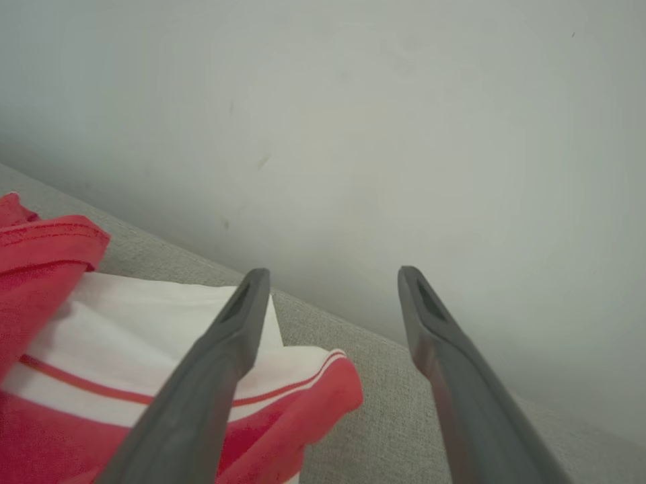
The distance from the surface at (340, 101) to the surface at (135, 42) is 0.183 metres.
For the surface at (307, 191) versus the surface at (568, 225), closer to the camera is the surface at (568, 225).
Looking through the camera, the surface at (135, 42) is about 0.293 metres away.
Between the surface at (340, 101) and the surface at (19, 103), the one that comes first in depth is the surface at (340, 101).
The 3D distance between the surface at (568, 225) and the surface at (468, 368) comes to 0.243 metres.
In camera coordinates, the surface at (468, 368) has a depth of 0.070 metres.
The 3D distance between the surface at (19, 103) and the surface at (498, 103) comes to 0.483 metres.
